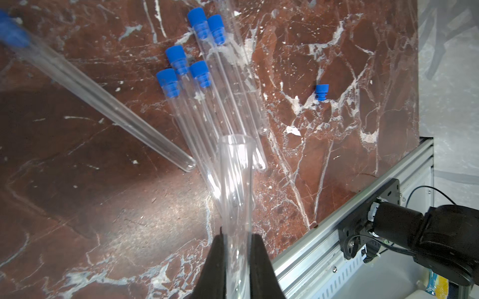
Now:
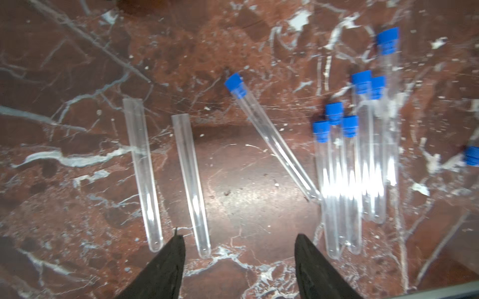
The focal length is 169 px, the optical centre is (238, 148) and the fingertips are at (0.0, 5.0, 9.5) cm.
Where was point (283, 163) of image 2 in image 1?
[133, 133]
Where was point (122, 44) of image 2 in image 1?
out of view
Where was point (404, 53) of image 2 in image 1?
out of view
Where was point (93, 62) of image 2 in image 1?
out of view
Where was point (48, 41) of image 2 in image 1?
out of view
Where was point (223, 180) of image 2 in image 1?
[40, 176]
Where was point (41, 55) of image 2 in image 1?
out of view
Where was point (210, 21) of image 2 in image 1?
out of view
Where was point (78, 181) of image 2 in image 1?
out of view
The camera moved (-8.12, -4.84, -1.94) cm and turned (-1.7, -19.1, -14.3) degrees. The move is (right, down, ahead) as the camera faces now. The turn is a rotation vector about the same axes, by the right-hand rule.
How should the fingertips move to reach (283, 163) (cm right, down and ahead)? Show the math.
In image 1: (133, 133)
Lens distortion: small
Without the rotation = (133, 133) rotated by (1.7, 19.1, 14.3) degrees = (205, 114)
Disparity in x = 205 - 283 = -78 px
Pixels from centre = 205 - 238 = -33 px
Depth = (focal length × move right - pixels from centre × move ahead) / disparity = (169 × (-8.12) - (-33) × (-1.94)) / (-78) = (-1372.28 - 64.02) / (-78) = -1436.3 / (-78) = 18.4 cm
Right of the camera = (x - centre x) × depth / focal length = (283 - 238) × 18.4 / 169 = 4.9 cm
Down from the camera = (y - centre y) × depth / focal length = (163 - 148) × 18.4 / 169 = 1.6 cm
From the fingertips = (right, down, depth) - fingertips = (4.9, 1.6, 18.4) - (0.0, 5.0, 9.5) = (4.9, -3.4, 8.9) cm
Would closing now pinch that exact spot? no
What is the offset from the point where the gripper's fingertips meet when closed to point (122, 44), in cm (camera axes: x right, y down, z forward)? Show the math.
In image 1: out of view, so can't triangulate
Depth by eye ≈ 15.1 cm
Right of the camera ≈ -10.4 cm
Down from the camera ≈ -8.8 cm
From the fingertips = (right, down, depth) - fingertips = (-10.4, -8.8, 15.1) - (0.0, 5.0, 9.5) = (-10.4, -13.8, 5.6) cm
Would closing now pinch that exact spot? no
